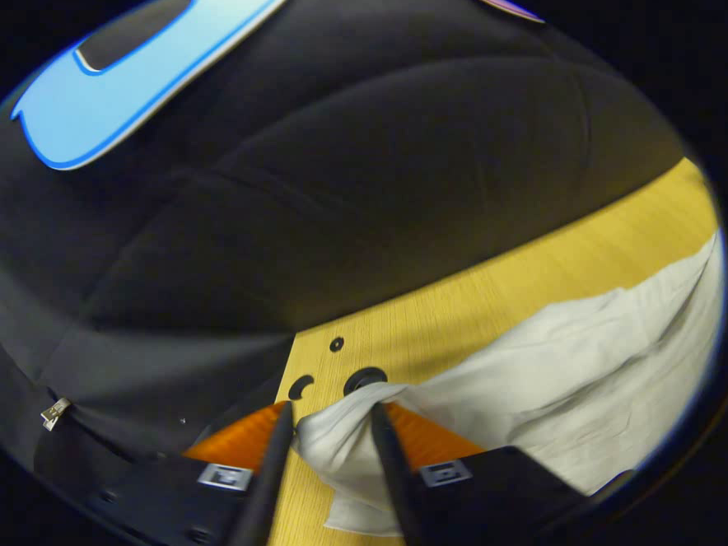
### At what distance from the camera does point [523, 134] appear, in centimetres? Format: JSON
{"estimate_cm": 16.0}

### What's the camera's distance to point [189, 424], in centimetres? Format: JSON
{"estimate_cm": 34.3}

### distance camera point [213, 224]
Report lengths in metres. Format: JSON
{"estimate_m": 0.195}

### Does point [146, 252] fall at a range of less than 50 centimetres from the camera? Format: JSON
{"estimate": true}

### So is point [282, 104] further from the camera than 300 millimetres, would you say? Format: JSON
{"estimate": false}

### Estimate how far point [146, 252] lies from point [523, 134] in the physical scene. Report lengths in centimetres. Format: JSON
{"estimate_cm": 36.8}

